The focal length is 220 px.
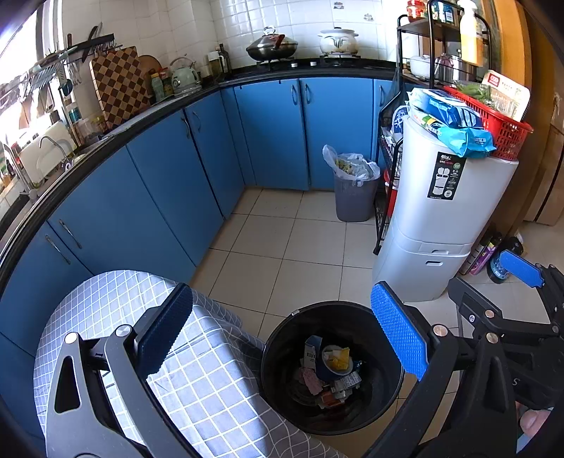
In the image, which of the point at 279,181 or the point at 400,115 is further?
the point at 279,181

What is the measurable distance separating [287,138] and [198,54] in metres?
0.937

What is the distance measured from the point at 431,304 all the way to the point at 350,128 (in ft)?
3.210

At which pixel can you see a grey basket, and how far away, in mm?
[354, 197], 1073 mm

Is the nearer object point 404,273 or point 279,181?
point 404,273

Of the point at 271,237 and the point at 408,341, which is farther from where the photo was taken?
the point at 271,237

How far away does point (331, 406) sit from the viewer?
14.77 inches

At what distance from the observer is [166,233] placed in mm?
834

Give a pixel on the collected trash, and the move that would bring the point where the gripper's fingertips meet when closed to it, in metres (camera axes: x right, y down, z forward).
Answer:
(331, 373), offset (0.107, 0.275, 0.246)

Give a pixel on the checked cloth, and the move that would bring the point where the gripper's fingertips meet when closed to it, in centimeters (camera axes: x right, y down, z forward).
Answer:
[123,306], offset (-27.8, 10.6, 16.1)

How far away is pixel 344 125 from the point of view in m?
1.048

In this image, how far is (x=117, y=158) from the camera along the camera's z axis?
0.550 m

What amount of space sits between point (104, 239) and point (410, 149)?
0.942 meters

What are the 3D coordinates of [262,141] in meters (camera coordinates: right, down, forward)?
(-0.114, -0.517, 1.235)

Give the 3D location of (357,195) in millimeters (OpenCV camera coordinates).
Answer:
(389, -164, 1053)

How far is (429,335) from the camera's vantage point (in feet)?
0.205

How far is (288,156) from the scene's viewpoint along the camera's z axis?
1.271m

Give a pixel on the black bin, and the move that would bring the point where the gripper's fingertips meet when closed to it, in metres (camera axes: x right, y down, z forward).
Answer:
[278, 338], offset (-0.004, 0.146, 0.190)

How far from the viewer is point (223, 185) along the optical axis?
123.9cm

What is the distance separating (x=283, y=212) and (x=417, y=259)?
0.867 m

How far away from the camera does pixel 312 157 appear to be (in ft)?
4.057
